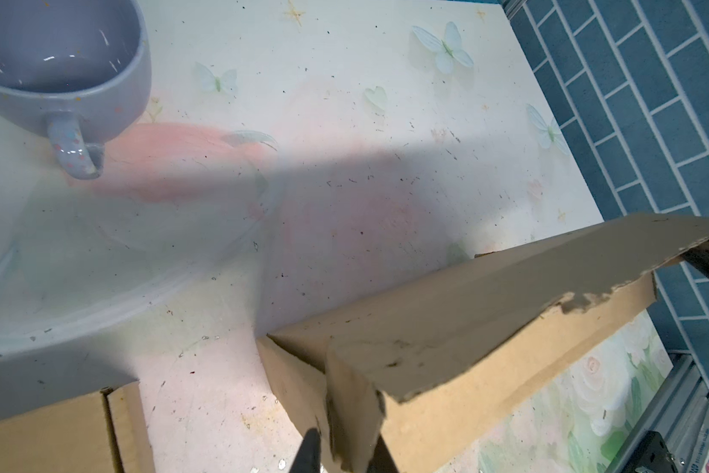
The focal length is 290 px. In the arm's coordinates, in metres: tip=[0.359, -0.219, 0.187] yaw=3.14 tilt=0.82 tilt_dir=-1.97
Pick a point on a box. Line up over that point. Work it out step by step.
Box: pixel (70, 453)
Where the gripper would land: (336, 440)
Error right in the picture: about -0.109 m
Error up in the picture: about -0.022 m
Picture right, in the arm's axes = (cos(yaw), sin(yaw)) = (cos(3.14), sin(3.14)) = (-1.000, 0.002)
Picture up, in the arm's axes = (-sin(yaw), cos(yaw)) = (-0.002, -1.000)
Move = error right * picture right + error up * picture up = -0.109 * (-1.000, 0.002) + (-0.022) * (-0.002, -1.000) = (0.109, 0.022) m
Goal = tip + move = (0.359, -0.219) + (0.109, 0.022) = (0.468, -0.197) m
Length of the move = sqrt(0.109^2 + 0.022^2) = 0.111 m
Lined up before moving (within 0.02 m)? 0.111 >= 0.02, so no
